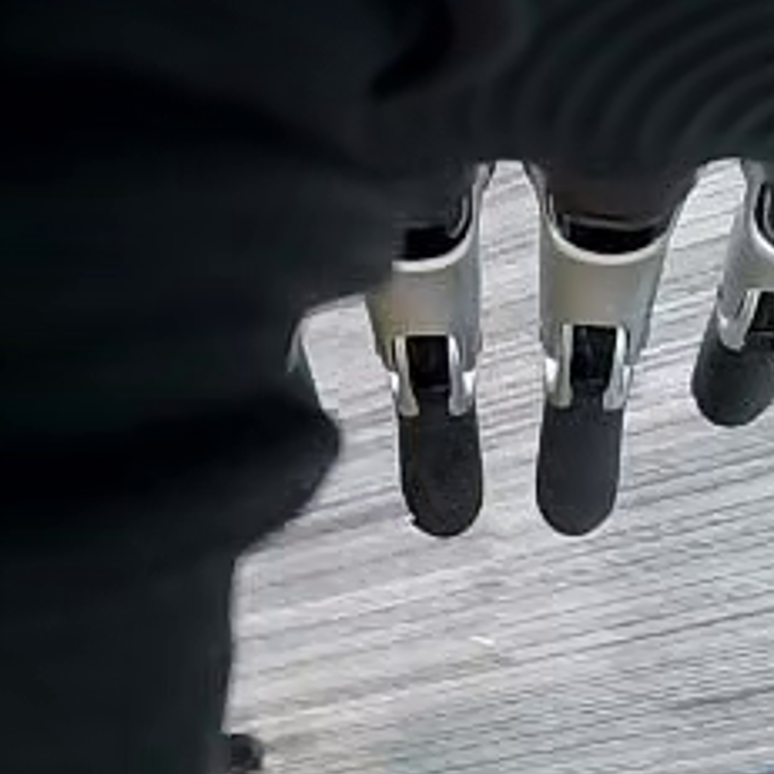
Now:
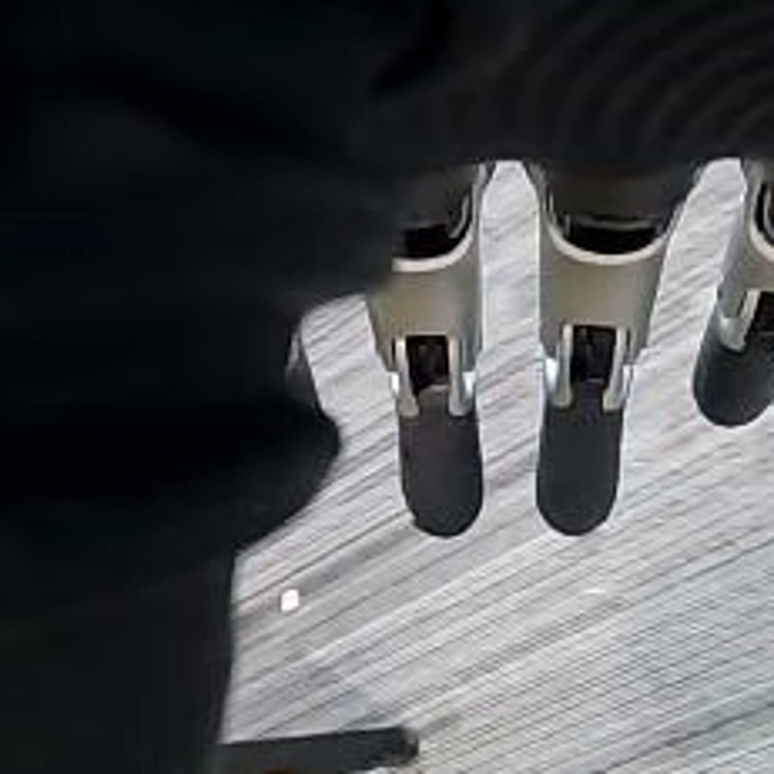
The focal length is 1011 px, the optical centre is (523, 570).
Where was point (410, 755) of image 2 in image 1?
[251, 767]
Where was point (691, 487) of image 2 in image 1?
[602, 560]
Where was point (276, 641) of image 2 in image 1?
hidden
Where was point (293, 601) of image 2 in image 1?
hidden
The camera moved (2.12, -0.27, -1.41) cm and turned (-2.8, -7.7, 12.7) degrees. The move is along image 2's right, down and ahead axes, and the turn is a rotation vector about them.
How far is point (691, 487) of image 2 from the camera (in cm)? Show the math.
Same point in image 1: (602, 560)
Lens distortion: small
Corrected for the turn = (602, 560) rotated by (2.8, 7.7, -12.7) degrees = (730, 477)
Shift in x = 730 - 691 = 39 px
Pixels from centre = 730 - 523 = 207 px
Depth = (focal length · move right - pixels from centre · move ahead) / shift = (1011 · 2.12 - 207 · (-1.41)) / 39 = (2143.32 - (-291.87)) / 39 = 2435.19 / 39 = 62.4 cm
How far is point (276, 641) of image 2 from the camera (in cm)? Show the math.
Same point in image 1: hidden, so can't triangulate
Estimated depth ≈ 77.1 cm
